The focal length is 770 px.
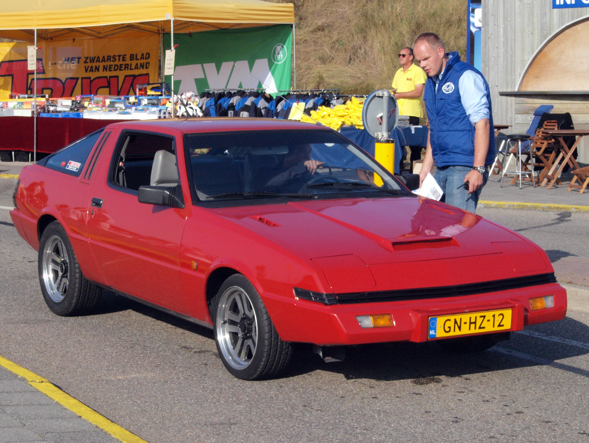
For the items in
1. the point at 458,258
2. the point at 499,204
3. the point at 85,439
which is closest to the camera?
the point at 85,439

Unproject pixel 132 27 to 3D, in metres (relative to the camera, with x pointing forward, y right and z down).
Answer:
(22.42, -4.68, -5.62)

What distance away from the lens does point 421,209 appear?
15.8 feet

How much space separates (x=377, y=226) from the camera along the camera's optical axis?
4312mm

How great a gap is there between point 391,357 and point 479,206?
26.1 ft

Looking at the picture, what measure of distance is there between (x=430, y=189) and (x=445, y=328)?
91.6 inches

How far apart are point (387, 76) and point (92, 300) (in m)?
25.8

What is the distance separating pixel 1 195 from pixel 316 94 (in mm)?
7152

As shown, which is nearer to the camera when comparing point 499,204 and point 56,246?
point 56,246

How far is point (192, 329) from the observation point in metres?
5.48

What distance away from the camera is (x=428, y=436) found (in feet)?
11.6

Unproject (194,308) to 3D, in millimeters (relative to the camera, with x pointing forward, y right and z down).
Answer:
(4590, -590, 515)

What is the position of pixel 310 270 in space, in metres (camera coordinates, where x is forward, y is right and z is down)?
(3.81, 0.08, 0.24)

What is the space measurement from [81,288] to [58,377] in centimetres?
137

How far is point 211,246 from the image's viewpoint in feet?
14.3

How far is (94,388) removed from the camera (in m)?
4.23

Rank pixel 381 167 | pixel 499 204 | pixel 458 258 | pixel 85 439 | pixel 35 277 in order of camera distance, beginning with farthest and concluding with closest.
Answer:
1. pixel 499 204
2. pixel 35 277
3. pixel 381 167
4. pixel 458 258
5. pixel 85 439

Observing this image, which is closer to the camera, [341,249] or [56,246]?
[341,249]

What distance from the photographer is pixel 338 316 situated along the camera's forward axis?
3717 millimetres

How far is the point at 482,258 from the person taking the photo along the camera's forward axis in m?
4.10

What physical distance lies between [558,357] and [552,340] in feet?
1.38

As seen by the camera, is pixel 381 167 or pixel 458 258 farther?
pixel 381 167

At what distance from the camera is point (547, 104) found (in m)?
15.4
